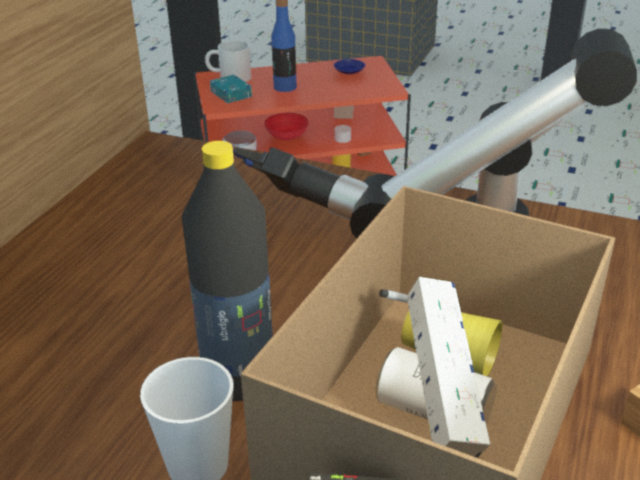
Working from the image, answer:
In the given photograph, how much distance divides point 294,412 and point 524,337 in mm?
410

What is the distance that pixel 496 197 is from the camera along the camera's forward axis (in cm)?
119.4

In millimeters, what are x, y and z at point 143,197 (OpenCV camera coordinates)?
(-289, -70, 1342)

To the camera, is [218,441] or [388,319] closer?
[218,441]

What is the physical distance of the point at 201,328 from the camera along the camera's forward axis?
91.4cm

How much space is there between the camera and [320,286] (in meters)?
0.861

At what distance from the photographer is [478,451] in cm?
82.7

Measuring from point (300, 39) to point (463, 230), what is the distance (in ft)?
11.344

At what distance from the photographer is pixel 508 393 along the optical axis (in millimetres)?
960

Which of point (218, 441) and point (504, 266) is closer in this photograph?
point (218, 441)

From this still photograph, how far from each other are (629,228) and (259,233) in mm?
665

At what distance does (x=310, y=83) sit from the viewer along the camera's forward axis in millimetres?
2121

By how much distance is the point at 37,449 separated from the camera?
903 mm

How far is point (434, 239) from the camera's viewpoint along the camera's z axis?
41.12 inches

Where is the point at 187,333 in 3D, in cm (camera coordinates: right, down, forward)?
(-17.2, 12.1, 106.1)

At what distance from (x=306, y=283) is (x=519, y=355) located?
1.010 ft

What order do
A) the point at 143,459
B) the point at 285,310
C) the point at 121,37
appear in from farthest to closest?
the point at 121,37, the point at 285,310, the point at 143,459
